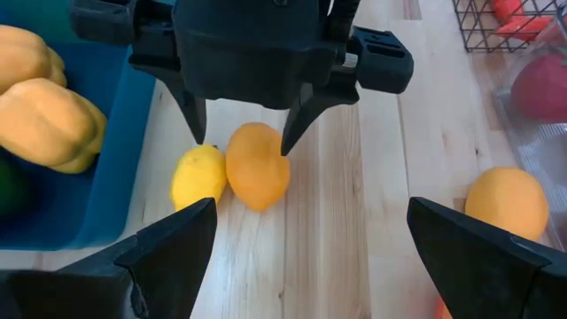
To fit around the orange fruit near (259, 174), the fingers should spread 5.2 centimetres.
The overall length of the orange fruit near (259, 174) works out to 7.4 centimetres.
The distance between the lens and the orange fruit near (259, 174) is 23.5 centimetres.
